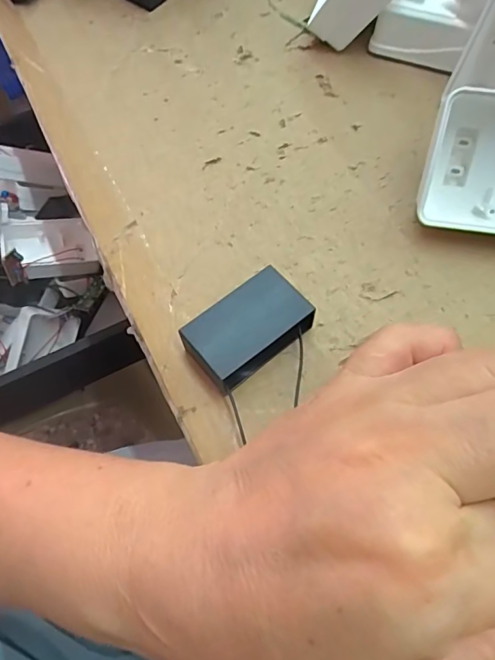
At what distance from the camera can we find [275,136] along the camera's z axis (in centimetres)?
25.4

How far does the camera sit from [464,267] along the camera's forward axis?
0.700 feet

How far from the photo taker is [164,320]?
20.6 cm

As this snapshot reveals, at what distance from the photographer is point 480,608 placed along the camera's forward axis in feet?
0.296

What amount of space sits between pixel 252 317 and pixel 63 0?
0.287 meters

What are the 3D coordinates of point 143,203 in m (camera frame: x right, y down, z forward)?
(-0.052, -0.063, 0.235)

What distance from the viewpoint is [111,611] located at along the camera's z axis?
12.4 cm

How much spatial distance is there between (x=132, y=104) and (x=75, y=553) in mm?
239

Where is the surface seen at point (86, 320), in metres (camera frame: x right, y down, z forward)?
(-0.170, -0.010, 0.499)

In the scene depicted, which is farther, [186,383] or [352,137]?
[352,137]

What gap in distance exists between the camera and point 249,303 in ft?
0.617

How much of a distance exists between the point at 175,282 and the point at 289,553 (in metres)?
0.139

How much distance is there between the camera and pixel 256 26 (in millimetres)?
303

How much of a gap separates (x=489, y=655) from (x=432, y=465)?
0.056 metres

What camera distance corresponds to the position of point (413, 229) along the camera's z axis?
0.224m

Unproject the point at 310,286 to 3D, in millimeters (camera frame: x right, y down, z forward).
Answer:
(29, -20, 214)

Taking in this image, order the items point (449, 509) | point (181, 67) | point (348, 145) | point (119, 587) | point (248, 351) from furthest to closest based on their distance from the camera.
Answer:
1. point (181, 67)
2. point (348, 145)
3. point (248, 351)
4. point (119, 587)
5. point (449, 509)

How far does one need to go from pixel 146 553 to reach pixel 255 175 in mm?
185

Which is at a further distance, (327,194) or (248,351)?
(327,194)

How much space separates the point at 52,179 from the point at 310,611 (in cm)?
51.6

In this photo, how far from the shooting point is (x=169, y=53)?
0.289 m

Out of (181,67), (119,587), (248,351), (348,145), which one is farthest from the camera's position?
(181,67)

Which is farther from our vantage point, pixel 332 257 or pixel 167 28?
pixel 167 28
